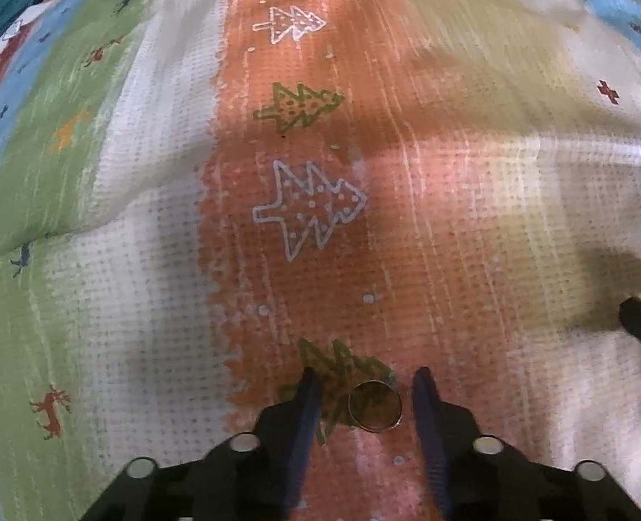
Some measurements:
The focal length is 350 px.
Question: Which object, the surface at (233, 302) or the surface at (458, 4), has more distance to the camera? Reply in plain English.
Answer: Between the surface at (458, 4) and the surface at (233, 302), the one that lies farther from the camera is the surface at (458, 4).

Question: Roughly how far is the striped bedspread at (91, 236) from the surface at (617, 194) in the actual scene? Reply in plain English.
Answer: The estimated distance from the surface at (617, 194) to the striped bedspread at (91, 236) is 0.247 m.

Question: From this vantage point, how far off is the surface at (617, 194)? Reply in plain English.
Answer: The range from the camera to the surface at (617, 194) is 0.126 m.

